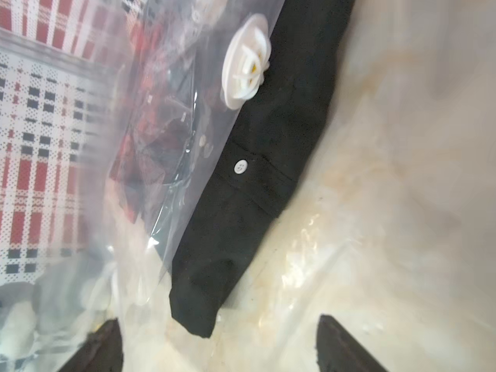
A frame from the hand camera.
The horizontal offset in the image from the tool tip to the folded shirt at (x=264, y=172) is three centimetres right.
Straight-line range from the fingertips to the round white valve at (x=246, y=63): fourteen centimetres.
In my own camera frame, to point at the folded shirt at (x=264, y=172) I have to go up.
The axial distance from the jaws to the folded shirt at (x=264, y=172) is eleven centimetres.
